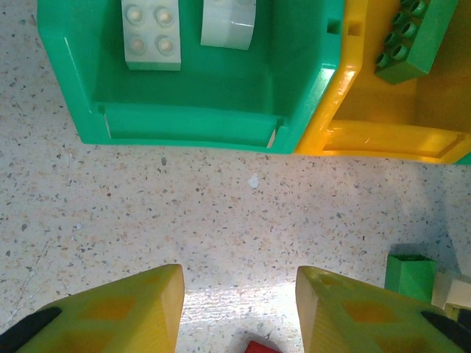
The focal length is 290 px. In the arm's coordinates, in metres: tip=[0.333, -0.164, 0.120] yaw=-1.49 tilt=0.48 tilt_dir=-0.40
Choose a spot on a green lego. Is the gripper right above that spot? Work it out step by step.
Green lego: pixel (421, 22)
Going straight down, the gripper lands at: (203, 217)
Gap right in the picture ≈ 0.135 m
Gap up in the picture ≈ 0.129 m
Picture right, in the arm's axes = (cos(yaw), sin(yaw)) = (cos(-1.49), sin(-1.49)) = (0.081, -0.997)
Picture up, in the arm's axes = (-sin(yaw), cos(yaw)) = (0.997, 0.081)
Move = gap right × picture right + gap up × picture up = 0.135 × (0.081, -0.997) + 0.129 × (0.997, 0.081) = (0.140, -0.124) m
Goal = tip + move = (0.333, -0.164) + (0.140, -0.124) = (0.473, -0.288) m
Distance to move = √(0.140² + (-0.124)²) = 0.187 m
Lined up (within 0.02 m)? 0.187 ≥ 0.02, so no
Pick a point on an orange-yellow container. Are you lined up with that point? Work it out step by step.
Orange-yellow container: pixel (416, 119)
Going straight down, the gripper lands at: (203, 217)
Gap right in the picture ≈ 0.161 m
Gap up in the picture ≈ 0.071 m
Picture right, in the arm's axes = (cos(yaw), sin(yaw)) = (cos(-1.49), sin(-1.49)) = (0.081, -0.997)
Picture up, in the arm's axes = (-sin(yaw), cos(yaw)) = (0.997, 0.081)
Move = gap right × picture right + gap up × picture up = 0.161 × (0.081, -0.997) + 0.071 × (0.997, 0.081) = (0.084, -0.155) m
Goal = tip + move = (0.333, -0.164) + (0.084, -0.155) = (0.417, -0.319) m
Distance to move = √(0.084² + (-0.155)²) = 0.176 m
Lined up (within 0.02 m)? 0.176 ≥ 0.02, so no
